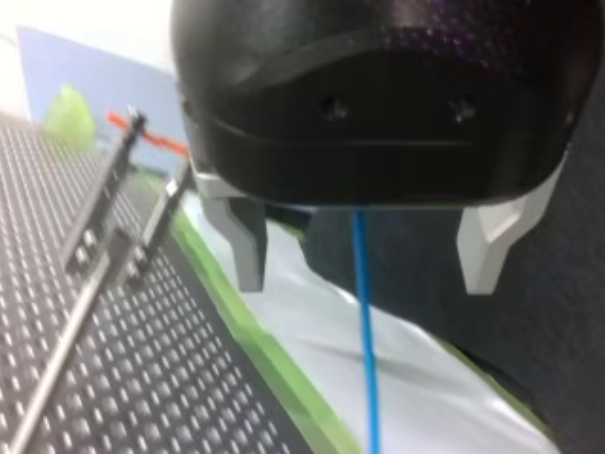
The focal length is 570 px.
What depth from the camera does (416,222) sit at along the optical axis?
87.9cm

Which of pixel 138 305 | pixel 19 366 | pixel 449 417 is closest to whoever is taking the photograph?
pixel 19 366

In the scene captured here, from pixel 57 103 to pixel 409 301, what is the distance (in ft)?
1.952

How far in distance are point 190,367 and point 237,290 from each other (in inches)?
7.55

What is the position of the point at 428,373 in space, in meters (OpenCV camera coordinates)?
(0.146, 0.170, 0.658)

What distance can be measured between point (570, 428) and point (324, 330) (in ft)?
0.990

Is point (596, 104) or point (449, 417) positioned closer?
point (449, 417)

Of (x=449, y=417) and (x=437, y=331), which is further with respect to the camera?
(x=437, y=331)

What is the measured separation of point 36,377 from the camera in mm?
318

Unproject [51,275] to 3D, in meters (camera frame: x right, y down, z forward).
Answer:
(-0.185, 0.036, 0.433)

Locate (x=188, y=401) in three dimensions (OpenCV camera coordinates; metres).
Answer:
(-0.072, 0.111, 0.365)

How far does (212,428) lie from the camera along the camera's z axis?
0.352m

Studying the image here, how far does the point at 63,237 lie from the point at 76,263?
1.041 ft

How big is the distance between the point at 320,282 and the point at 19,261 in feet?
1.710

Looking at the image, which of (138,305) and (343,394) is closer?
(138,305)

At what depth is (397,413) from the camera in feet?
1.710

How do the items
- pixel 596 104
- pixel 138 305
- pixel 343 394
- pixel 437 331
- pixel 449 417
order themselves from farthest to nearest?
pixel 437 331
pixel 596 104
pixel 449 417
pixel 343 394
pixel 138 305

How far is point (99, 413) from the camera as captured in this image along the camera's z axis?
31.5cm

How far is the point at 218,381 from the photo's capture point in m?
0.408

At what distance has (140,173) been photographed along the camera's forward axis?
2.796 feet

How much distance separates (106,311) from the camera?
0.423 m

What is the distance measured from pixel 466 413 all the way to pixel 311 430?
298 millimetres

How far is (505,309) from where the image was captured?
822 millimetres
